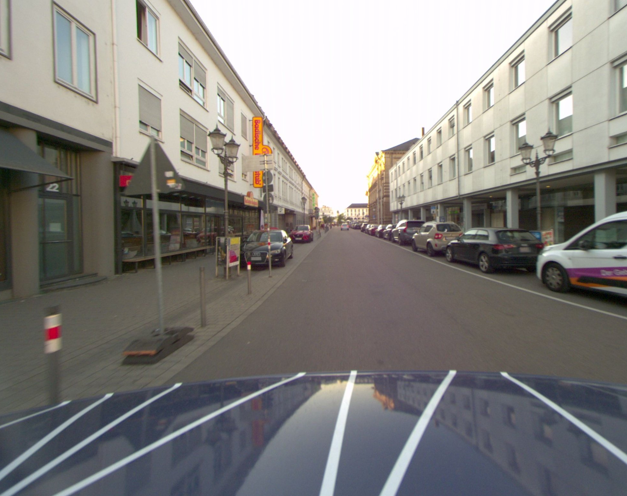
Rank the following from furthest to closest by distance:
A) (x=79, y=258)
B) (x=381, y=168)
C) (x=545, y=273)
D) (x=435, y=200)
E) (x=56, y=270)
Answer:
(x=381, y=168) → (x=435, y=200) → (x=79, y=258) → (x=56, y=270) → (x=545, y=273)

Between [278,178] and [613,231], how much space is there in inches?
1274

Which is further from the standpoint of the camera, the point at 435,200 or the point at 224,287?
the point at 435,200

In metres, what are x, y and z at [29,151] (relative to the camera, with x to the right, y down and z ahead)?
(-6.36, -2.25, 7.57)

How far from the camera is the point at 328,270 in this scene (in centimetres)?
1077

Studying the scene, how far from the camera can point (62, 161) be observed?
947 centimetres

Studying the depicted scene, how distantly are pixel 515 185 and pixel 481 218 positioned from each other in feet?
39.9

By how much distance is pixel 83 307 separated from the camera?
723 centimetres

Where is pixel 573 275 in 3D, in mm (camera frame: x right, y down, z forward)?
(5267, 567, 5254)

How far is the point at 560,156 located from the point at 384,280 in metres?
11.4

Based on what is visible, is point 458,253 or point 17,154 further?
point 458,253

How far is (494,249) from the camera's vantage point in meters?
7.84

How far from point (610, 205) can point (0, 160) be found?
711 inches

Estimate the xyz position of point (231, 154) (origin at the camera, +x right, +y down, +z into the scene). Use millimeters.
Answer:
(-2512, -3021, 9640)

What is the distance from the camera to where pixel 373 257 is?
13706 millimetres

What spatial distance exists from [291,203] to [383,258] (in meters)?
31.5

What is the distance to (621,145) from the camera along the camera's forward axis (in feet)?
29.6

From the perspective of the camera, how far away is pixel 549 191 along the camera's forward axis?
1615cm

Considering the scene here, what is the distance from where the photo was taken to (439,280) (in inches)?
319

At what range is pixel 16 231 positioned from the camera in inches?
298

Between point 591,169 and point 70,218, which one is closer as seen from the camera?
point 70,218

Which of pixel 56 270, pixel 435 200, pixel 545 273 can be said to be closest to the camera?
pixel 545 273

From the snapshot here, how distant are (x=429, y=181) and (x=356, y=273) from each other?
84.2ft
